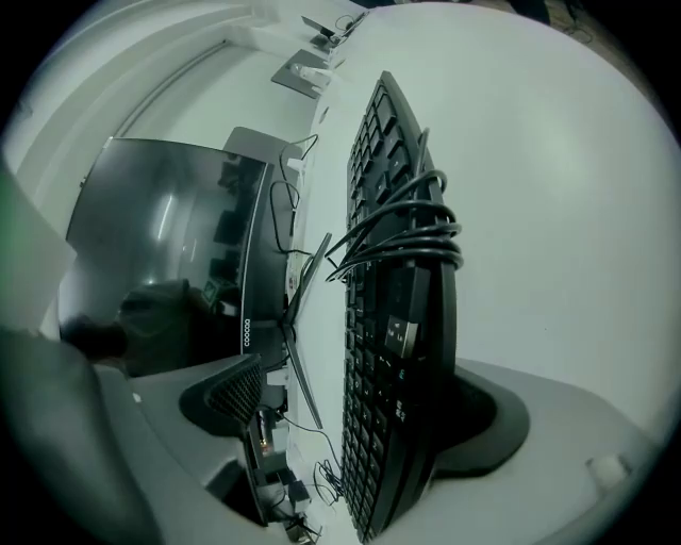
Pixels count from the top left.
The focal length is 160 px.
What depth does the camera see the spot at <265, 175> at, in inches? Approx. 10.6 inches
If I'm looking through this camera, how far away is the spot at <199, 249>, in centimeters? Approx. 20.2 centimeters
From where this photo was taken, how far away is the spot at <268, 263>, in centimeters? Approx. 33.2 centimeters
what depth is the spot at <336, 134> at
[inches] Approx. 12.2 inches
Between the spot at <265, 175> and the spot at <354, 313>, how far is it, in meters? Approx. 0.312 meters
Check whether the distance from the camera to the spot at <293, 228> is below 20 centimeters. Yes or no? No
